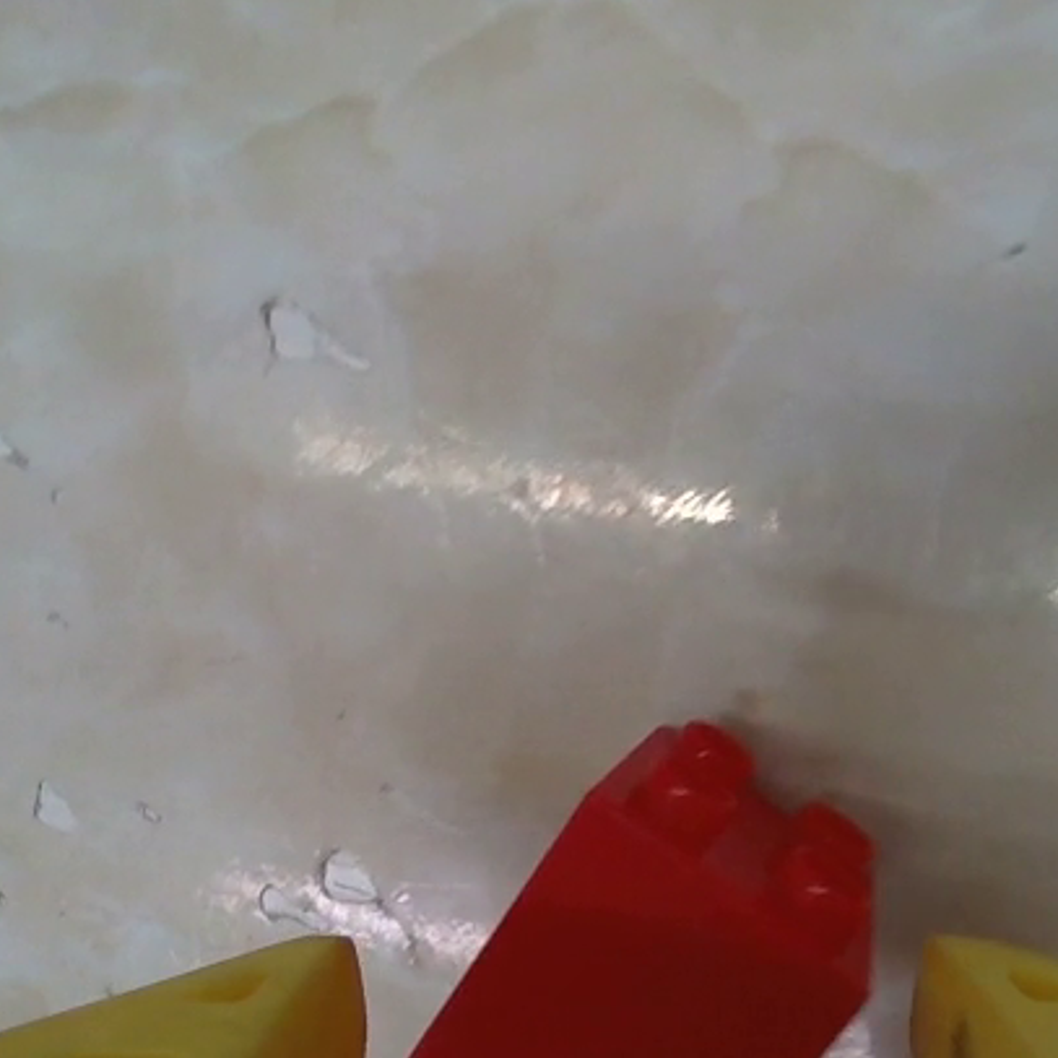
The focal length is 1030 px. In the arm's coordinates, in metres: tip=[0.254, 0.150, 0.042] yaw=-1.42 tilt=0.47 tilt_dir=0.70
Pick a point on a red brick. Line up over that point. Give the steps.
Red brick: pixel (671, 1009)
Spot straight below the gripper: (642, 980)
Gap right in the picture ~ 0.003 m
Gap up in the picture ~ -0.003 m
Picture right, in the arm's axes = (cos(yaw), sin(yaw)) = (cos(-1.42), sin(-1.42)) = (0.150, -0.989)
Picture up, in the arm's axes = (-sin(yaw), cos(yaw)) = (0.989, 0.150)
Move = gap right * picture right + gap up * picture up = 0.003 * (0.150, -0.989) + (-0.003) * (0.989, 0.150) = (-0.003, -0.003) m
New position = tip + move = (0.254, 0.150) + (-0.003, -0.003) = (0.251, 0.147) m
Length of the move = sqrt((-0.003)**2 + (-0.003)**2) = 0.004 m
Lined up before moving (within 0.02 m)? 0.004 < 0.02, so yes
